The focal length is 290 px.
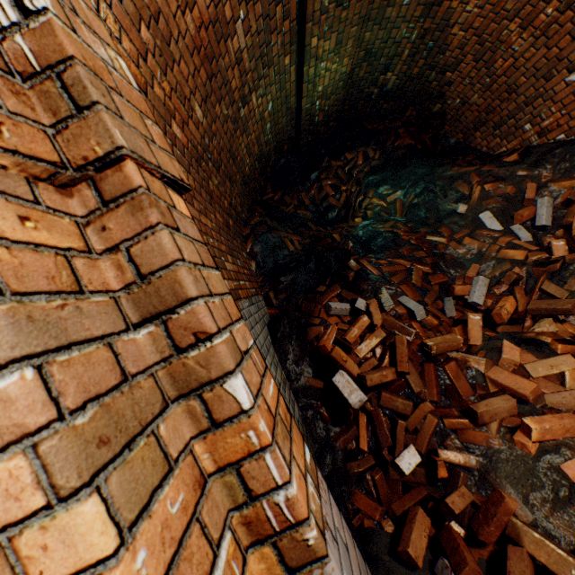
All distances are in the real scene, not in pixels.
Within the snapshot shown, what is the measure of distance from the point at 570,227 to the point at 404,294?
2137 millimetres

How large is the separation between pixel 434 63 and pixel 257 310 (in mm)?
4496

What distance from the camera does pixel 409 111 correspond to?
17.7 feet

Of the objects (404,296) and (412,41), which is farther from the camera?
(412,41)

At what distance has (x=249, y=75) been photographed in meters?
3.16

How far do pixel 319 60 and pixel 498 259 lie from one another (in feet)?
10.9

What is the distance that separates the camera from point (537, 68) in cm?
359

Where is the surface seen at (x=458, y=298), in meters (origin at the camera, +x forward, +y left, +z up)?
(3.36, -2.00, -0.13)

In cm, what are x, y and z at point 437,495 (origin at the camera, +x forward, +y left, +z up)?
(204, -106, -148)

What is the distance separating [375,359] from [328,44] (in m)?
3.79

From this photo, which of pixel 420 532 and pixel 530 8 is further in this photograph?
pixel 530 8

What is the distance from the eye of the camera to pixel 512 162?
3.77 m

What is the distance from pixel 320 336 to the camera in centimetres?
288

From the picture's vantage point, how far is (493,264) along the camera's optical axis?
3.29m

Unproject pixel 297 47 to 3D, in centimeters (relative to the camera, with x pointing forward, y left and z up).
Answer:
(351, -13, 294)

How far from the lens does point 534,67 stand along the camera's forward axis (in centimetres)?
361

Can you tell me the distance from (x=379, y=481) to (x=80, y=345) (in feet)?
8.32

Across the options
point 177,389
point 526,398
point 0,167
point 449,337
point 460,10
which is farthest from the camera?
point 460,10

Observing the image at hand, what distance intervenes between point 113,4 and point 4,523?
1.86 meters

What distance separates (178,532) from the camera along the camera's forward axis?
489 mm

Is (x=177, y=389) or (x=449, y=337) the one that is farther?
(x=449, y=337)

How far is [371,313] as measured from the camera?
9.21ft

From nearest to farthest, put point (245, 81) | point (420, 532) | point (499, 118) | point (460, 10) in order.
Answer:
point (420, 532)
point (245, 81)
point (460, 10)
point (499, 118)
